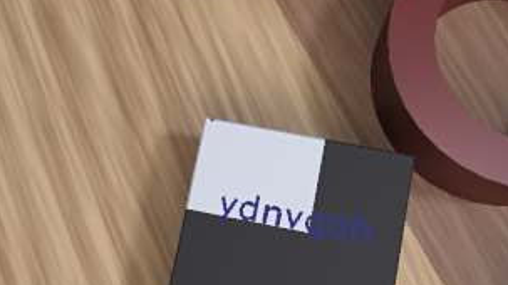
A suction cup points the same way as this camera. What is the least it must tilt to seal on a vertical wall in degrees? 78°
